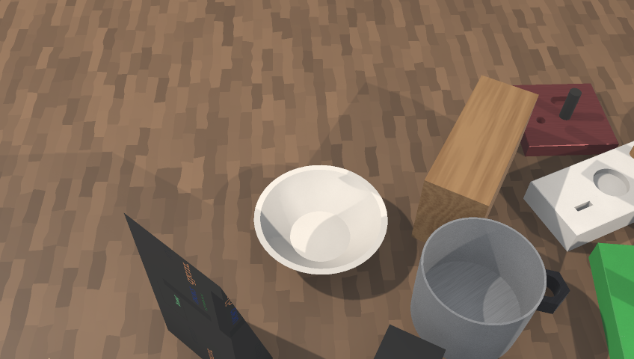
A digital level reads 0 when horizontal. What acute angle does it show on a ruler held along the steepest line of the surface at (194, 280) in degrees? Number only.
90
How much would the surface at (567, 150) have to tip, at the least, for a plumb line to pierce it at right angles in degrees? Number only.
90
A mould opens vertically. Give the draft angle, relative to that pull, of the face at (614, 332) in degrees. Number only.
1
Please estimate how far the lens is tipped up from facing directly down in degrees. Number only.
39
